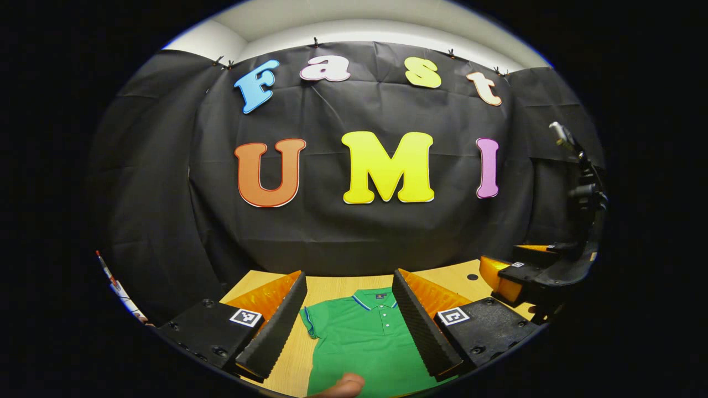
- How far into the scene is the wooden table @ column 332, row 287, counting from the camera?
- 56.7 cm
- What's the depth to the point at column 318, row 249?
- 64.1 cm
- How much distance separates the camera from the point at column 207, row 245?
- 58.7 cm
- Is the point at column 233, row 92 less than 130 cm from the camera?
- yes
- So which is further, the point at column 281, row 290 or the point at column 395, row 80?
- the point at column 395, row 80
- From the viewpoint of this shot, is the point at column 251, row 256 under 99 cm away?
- yes
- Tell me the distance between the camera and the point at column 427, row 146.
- 61.9 cm
